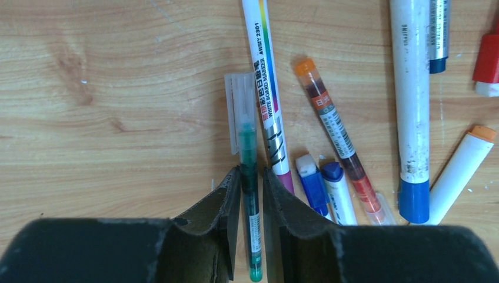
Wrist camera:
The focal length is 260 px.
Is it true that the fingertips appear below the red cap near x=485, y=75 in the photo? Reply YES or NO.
YES.
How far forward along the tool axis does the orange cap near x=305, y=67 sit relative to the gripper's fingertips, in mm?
28mm.
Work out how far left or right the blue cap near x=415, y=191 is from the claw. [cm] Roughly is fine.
10cm to the right.
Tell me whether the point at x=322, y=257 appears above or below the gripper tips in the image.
Below.
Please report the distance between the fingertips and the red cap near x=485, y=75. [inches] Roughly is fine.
5in.
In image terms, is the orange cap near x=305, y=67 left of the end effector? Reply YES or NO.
NO.
